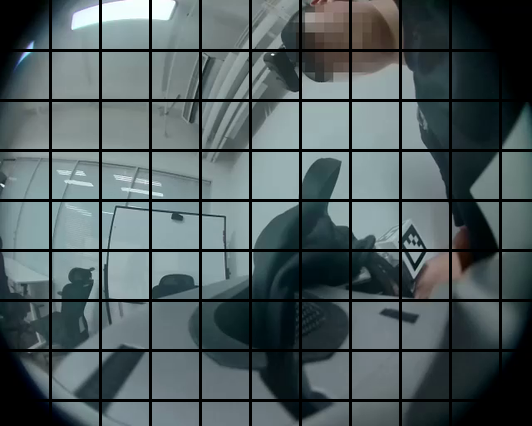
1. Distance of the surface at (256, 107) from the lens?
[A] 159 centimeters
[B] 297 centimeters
[A]
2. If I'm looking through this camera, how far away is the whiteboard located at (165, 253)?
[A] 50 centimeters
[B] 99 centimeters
[B]
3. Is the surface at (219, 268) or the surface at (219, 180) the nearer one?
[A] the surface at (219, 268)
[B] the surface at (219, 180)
[A]
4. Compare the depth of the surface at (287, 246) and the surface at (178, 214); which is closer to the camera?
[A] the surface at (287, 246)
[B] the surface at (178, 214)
[A]
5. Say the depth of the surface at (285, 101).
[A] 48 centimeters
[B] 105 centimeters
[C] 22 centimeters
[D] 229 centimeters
[B]
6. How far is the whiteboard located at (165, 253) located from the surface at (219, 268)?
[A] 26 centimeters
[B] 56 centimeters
[B]
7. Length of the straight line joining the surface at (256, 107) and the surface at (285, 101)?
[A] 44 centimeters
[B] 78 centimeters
[B]
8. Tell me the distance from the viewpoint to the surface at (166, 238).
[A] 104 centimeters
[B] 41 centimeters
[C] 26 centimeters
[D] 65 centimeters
[A]
